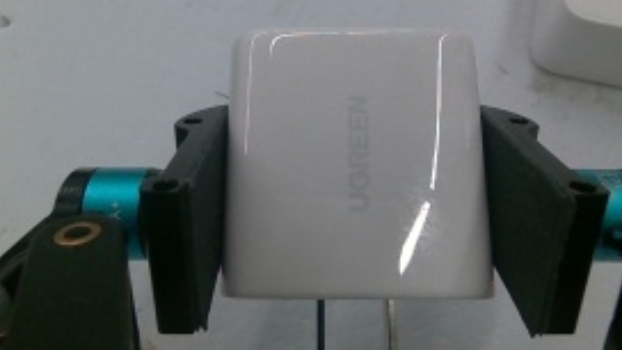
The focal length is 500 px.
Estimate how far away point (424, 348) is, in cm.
13.5
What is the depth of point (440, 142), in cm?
7.6
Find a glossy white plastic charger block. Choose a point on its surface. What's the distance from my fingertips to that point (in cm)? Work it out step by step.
Where the fingertips would meet: at (352, 167), depth ≈ 11.2 cm
Glossy white plastic charger block: at (357, 204), depth ≈ 7.4 cm
Ahead = object depth - fingertip depth = 7.4 - 11.2 = -3.8 cm
Right of the fingertips ≈ -0.3 cm
Down from the fingertips ≈ 0.3 cm
Total distance = √(ahead² + right² + down²) = √((-3.8)² + (-0.3)² + 0.3²) = 3.8 cm
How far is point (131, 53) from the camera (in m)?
0.185
